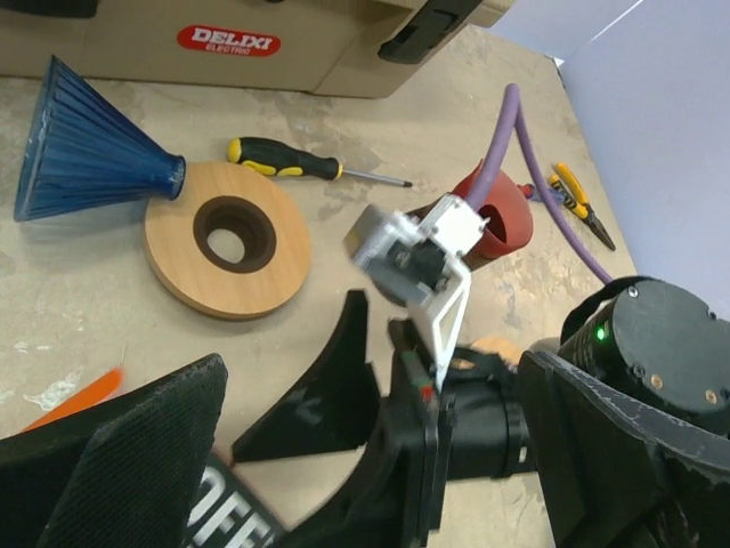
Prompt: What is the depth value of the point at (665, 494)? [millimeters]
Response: 67 mm

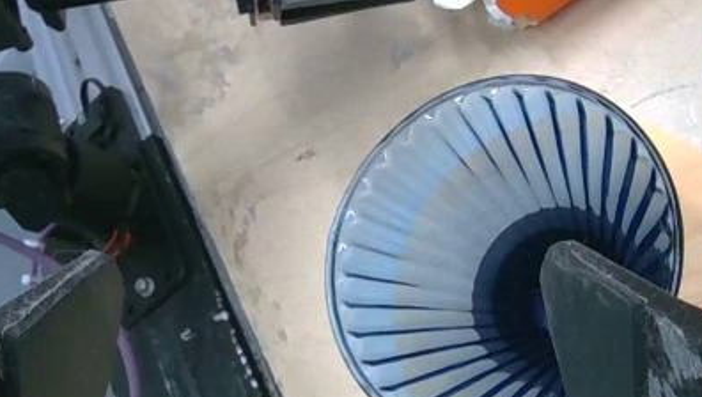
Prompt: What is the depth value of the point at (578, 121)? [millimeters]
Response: 202 mm

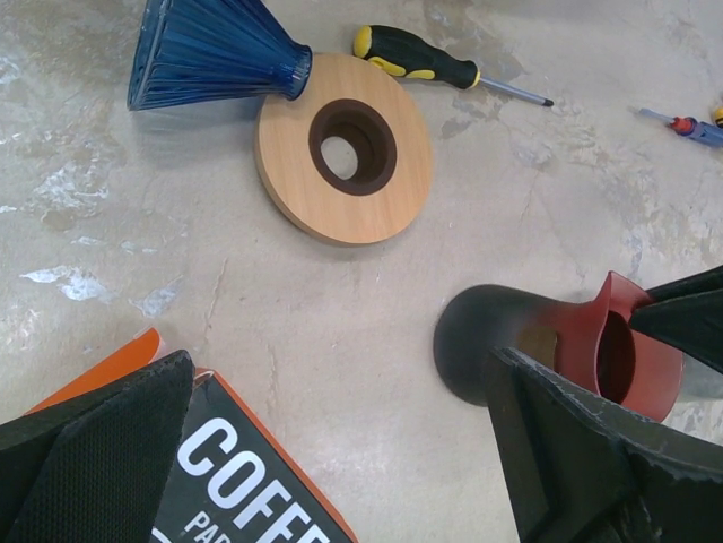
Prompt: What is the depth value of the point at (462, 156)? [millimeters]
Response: 379 mm

